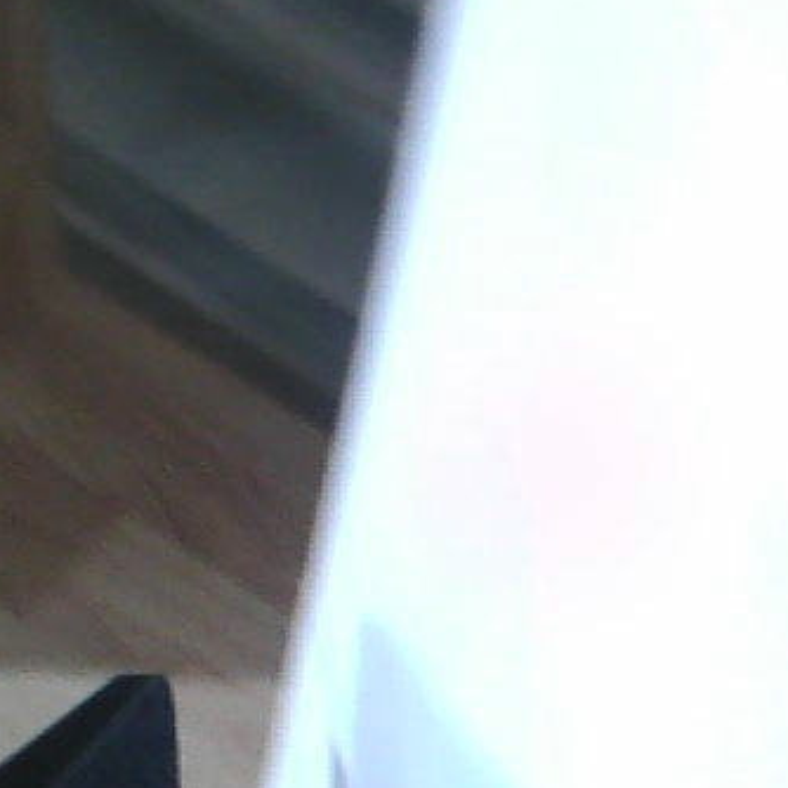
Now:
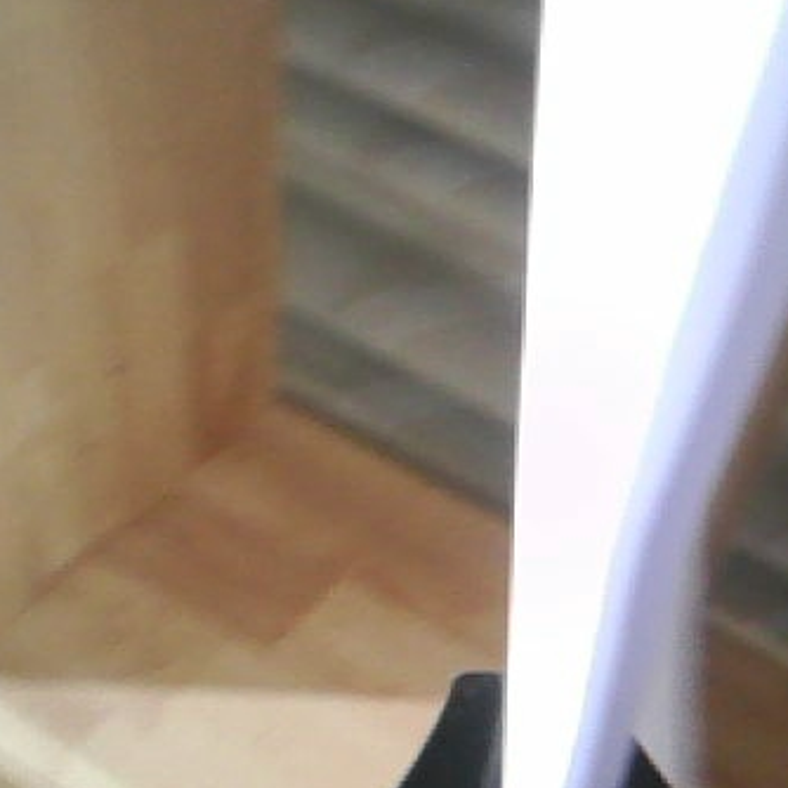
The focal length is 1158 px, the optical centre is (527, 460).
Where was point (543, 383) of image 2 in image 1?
moved
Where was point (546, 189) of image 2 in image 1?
moved
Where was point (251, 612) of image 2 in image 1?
[5, 558]
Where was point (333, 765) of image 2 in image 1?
hidden
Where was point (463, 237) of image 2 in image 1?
[300, 73]
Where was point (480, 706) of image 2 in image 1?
on the gripper
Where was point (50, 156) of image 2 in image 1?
out of view
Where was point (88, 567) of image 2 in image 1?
out of view
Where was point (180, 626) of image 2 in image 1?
out of view
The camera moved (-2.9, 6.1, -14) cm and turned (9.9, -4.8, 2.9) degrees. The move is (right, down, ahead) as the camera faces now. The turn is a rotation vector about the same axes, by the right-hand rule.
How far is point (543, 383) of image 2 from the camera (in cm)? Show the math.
Same point in image 1: it moved, so can't triangulate
Estimated depth ≈ 6.8 cm
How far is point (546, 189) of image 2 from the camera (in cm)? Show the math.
Same point in image 1: it moved, so can't triangulate
Estimated depth ≈ 6.2 cm
